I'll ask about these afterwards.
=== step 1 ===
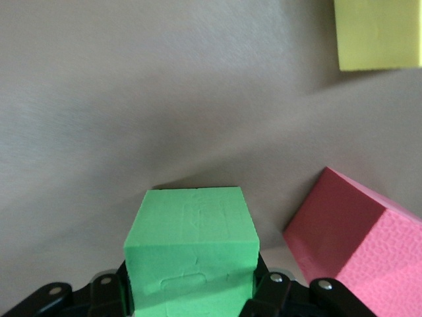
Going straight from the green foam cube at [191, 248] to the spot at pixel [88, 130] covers 100 millimeters.
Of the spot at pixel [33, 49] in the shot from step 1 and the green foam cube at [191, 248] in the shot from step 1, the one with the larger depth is the spot at pixel [33, 49] in the shot from step 1.
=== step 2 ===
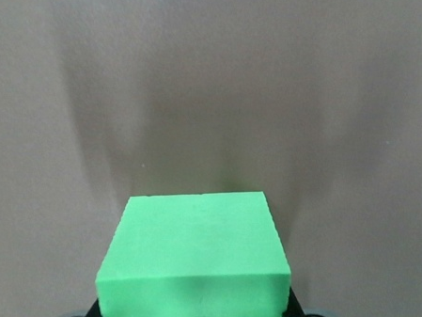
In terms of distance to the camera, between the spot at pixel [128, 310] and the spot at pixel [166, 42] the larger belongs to the spot at pixel [166, 42].
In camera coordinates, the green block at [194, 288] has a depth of 108 millimeters.
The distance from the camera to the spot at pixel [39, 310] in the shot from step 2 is 185 millimeters.
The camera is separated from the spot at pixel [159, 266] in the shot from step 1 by 111 millimeters.
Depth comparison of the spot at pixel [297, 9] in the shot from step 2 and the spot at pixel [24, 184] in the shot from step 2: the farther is the spot at pixel [24, 184] in the shot from step 2.
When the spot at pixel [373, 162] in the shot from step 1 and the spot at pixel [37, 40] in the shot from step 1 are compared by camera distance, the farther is the spot at pixel [373, 162] in the shot from step 1.
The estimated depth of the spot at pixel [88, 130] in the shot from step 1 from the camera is 156 millimeters.
